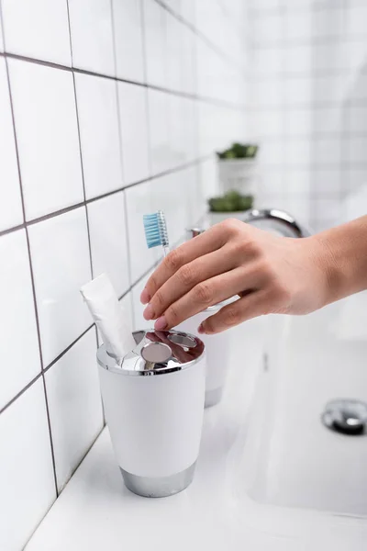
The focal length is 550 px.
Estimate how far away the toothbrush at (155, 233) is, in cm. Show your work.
Edges: (157, 211), (164, 255)
Real size parallel to the image plane ~ 4.0 cm
Size in pixels = sqrt((164 - 157)**2 + (255 - 211)**2) = 45 px
Depth = focal length * real size / size in pixels = 550 * 4.0 / 45 = 48.9 cm
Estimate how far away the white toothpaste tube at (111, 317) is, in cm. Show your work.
Edges: (91, 279), (126, 355)
Real size parallel to the image plane ~ 6.3 cm
Size in pixels = sqrt((126 - 91)**2 + (355 - 279)**2) = 84 px
Depth = focal length * real size / size in pixels = 550 * 6.3 / 84 = 41.2 cm
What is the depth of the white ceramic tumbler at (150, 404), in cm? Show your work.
Edges: (150, 330), (150, 497)
Real size parallel to the image plane ~ 12.5 cm
Size in pixels = 497 - 330 = 167 px
Depth = focal length * real size / size in pixels = 550 * 12.5 / 167 = 41.2 cm
